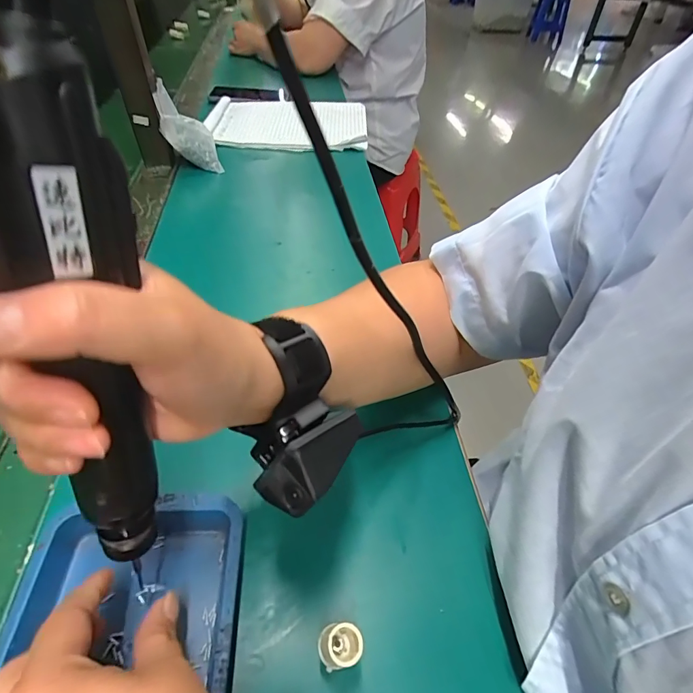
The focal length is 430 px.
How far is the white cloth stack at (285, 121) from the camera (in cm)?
82.5
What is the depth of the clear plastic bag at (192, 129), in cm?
67.5
